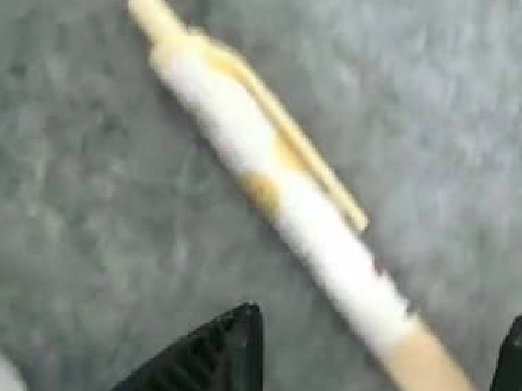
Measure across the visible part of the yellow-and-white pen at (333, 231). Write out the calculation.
Actual span ≈ 1.5 cm
Opposite edges: (299, 258), (362, 210)
Span in the image = √((362 − 299)² + (258 − 210)²) = 79 px
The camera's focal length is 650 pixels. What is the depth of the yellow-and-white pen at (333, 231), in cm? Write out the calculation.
Distance from the camera = focal length × actual span ÷ span in the image = 650 × 1.5 ÷ 79 = 12.3 cm
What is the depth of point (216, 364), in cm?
10.9
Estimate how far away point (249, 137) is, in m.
0.12
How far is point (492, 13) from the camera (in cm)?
12.6
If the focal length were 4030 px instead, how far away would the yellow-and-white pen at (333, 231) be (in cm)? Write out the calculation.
Distance from the camera = focal length × actual span ÷ span in the image = 4030 × 1.5 ÷ 79 = 76.5 cm
